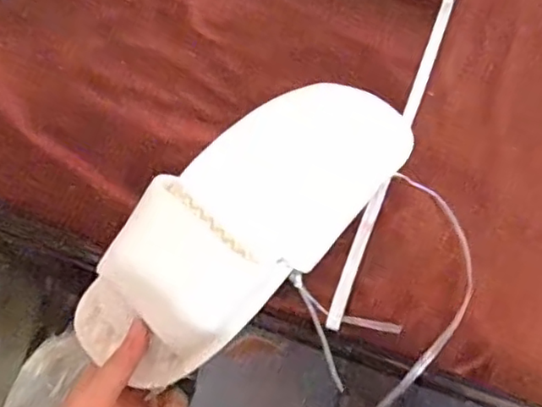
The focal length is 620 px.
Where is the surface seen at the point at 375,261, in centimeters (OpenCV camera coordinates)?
(7.1, 3.9, 42.1)

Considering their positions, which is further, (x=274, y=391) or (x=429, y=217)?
(x=274, y=391)

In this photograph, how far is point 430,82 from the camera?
475 mm

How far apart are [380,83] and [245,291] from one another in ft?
0.660

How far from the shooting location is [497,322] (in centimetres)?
39.3

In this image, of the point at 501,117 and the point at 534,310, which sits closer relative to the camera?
the point at 534,310

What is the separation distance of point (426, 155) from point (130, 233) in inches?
8.53

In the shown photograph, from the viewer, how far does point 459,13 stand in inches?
19.66

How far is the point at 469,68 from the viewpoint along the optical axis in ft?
1.574

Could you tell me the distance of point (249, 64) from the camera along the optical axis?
502 mm

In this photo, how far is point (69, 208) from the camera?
800 millimetres

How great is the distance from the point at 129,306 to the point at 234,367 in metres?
0.269

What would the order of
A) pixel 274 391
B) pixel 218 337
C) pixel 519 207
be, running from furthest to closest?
pixel 274 391 > pixel 519 207 > pixel 218 337

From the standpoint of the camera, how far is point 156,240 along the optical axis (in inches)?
15.54

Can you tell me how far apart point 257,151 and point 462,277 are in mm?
159

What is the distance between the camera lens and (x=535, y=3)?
1.638ft

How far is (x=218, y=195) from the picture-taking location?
41.0 centimetres

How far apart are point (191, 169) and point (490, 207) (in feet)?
0.691

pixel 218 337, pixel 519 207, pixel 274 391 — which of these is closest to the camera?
pixel 218 337

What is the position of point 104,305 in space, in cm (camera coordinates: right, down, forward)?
(-11.1, 6.8, 42.2)

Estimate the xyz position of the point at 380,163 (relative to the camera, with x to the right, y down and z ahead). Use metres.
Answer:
(0.074, -0.027, 0.417)

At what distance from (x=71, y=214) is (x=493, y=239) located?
0.562 metres

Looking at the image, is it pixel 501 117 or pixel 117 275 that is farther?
pixel 501 117
